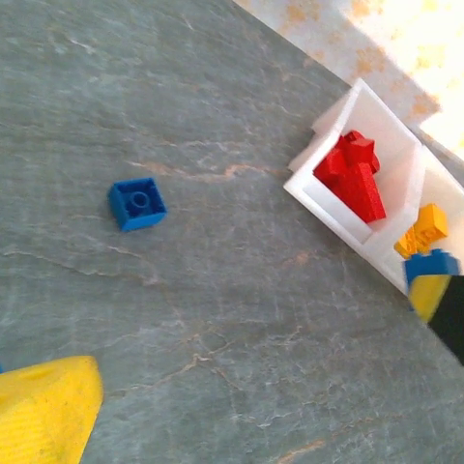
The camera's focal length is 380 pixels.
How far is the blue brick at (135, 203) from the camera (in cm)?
27.4
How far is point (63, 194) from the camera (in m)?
0.273
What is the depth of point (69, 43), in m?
0.326
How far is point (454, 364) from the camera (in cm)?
47.9
